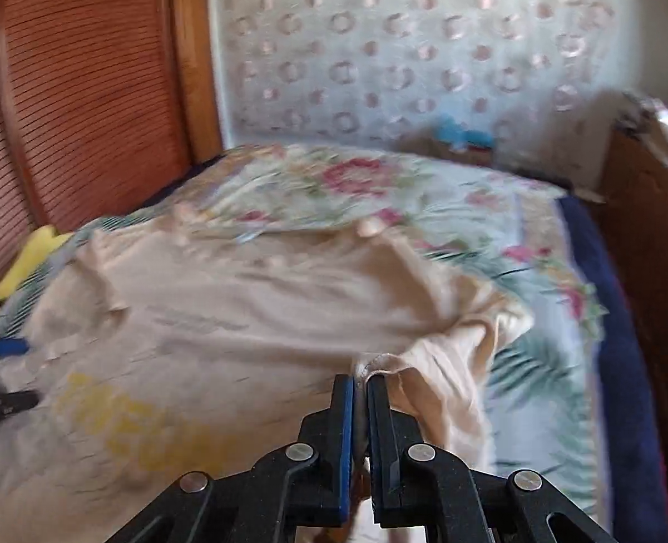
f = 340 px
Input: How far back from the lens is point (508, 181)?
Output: 108.6 cm
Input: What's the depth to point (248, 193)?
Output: 102.5 cm
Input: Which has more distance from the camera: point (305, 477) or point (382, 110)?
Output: point (382, 110)
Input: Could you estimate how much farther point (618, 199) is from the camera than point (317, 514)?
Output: 120.9 cm
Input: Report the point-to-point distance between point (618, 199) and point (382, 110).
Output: 135.0 cm
